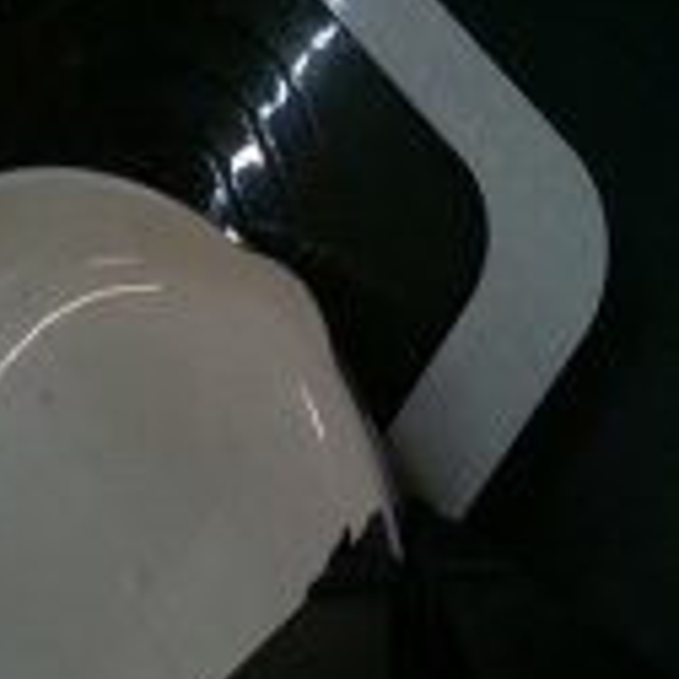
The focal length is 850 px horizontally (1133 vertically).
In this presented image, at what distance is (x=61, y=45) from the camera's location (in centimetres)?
19.6

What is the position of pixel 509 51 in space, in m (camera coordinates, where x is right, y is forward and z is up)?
(0.040, 0.205, 0.051)

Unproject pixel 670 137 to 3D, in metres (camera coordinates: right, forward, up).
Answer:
(0.077, 0.197, 0.035)

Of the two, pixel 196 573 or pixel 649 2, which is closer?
pixel 196 573

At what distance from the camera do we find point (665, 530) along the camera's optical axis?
197mm

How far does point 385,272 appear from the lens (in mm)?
179

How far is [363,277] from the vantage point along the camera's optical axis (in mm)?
180

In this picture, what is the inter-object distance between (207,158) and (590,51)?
9.1 cm

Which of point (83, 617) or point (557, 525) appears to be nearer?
point (83, 617)

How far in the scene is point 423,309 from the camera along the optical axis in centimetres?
17.7

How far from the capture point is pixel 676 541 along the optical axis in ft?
0.643

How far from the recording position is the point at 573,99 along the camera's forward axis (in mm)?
202

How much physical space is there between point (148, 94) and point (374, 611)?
118 mm

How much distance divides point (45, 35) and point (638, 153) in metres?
0.137

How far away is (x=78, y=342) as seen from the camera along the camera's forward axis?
0.163m

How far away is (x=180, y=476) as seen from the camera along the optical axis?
16.0 centimetres

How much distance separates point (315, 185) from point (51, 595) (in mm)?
82

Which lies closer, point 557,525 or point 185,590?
point 185,590

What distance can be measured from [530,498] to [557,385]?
0.071ft

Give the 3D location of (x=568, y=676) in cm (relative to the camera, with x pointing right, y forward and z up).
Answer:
(2.4, 8.6, -2.6)
